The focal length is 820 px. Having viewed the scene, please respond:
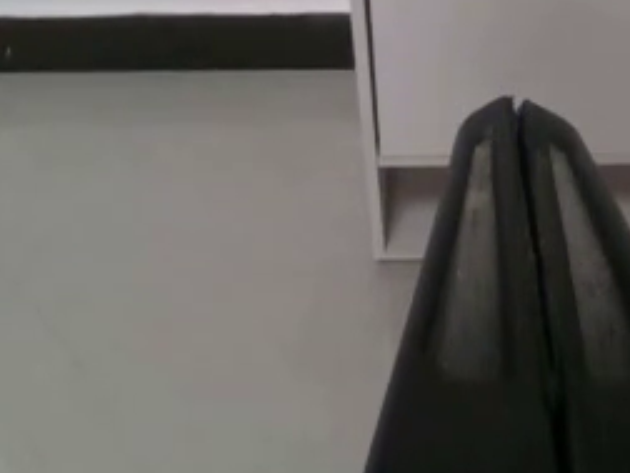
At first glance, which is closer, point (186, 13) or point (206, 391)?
point (206, 391)

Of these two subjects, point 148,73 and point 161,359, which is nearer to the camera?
point 161,359

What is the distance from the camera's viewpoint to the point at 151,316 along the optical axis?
80.5cm

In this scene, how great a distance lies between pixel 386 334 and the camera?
76.9 centimetres

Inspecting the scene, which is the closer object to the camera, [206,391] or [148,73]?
[206,391]

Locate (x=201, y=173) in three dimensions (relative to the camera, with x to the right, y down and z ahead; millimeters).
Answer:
(-118, -68, 889)

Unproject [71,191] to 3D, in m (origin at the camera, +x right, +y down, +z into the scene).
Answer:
(-0.250, -0.049, 0.893)

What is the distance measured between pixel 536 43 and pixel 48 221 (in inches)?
21.10

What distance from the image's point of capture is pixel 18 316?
0.820 meters

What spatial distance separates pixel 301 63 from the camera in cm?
95.1

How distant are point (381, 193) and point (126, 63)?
40.2 centimetres

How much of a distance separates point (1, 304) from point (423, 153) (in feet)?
1.424

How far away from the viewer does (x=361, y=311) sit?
0.785m

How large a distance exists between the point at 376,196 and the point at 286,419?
208mm

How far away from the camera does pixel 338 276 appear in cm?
80.8

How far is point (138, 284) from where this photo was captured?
825mm

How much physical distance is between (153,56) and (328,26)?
20.5 centimetres

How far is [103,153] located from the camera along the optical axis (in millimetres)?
915

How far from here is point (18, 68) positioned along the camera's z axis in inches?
38.64

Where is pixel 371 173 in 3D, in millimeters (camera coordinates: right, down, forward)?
(48, -54, 697)

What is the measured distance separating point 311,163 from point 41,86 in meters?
0.334
